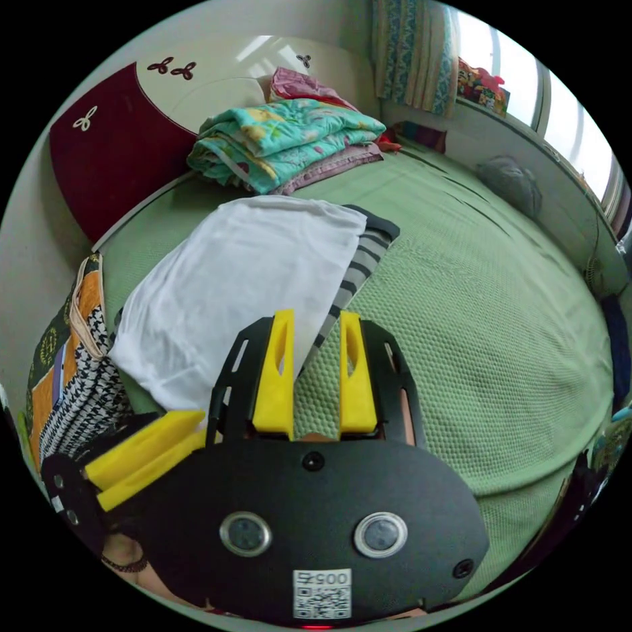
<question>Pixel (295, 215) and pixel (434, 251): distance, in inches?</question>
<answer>10.6 inches</answer>
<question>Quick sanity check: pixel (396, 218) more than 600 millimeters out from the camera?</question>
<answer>No</answer>
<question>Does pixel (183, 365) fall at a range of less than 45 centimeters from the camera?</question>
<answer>Yes</answer>
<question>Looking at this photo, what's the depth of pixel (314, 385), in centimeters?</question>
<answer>20.1 centimeters</answer>
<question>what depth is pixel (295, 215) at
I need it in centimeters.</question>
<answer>31.6 centimeters</answer>
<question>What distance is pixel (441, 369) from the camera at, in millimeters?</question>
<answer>201 millimeters</answer>
